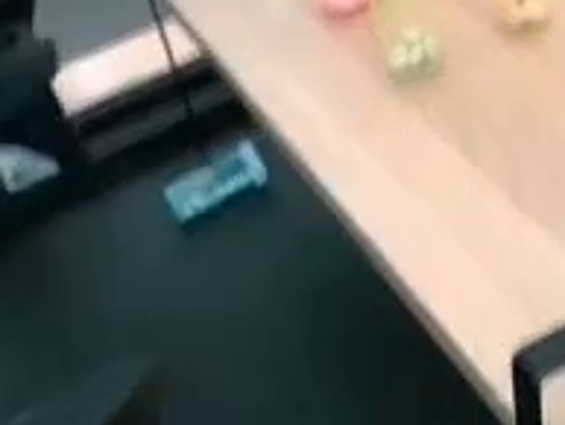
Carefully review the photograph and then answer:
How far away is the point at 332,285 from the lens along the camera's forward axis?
1.693ft

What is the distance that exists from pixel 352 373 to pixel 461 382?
54 mm

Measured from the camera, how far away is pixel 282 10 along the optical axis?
45.9 cm

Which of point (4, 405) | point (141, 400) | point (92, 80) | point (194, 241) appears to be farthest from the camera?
point (92, 80)

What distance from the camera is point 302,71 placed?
1.347 feet

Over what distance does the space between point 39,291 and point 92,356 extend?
0.074 m

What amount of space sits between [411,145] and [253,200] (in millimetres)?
248

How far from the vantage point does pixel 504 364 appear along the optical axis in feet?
0.862

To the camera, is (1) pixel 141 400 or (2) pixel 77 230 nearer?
(1) pixel 141 400

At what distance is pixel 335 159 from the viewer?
14.06 inches

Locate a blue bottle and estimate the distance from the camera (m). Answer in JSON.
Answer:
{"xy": [215, 186], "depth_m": 0.602}

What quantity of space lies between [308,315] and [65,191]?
218mm

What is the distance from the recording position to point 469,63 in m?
0.383

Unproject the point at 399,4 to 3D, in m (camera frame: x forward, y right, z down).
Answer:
(0.373, 0.047, -0.082)

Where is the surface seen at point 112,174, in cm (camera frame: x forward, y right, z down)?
(64.3, -11.4, -2.5)

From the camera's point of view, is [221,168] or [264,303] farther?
[221,168]

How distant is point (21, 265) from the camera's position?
59.8cm

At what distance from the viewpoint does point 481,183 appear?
324mm
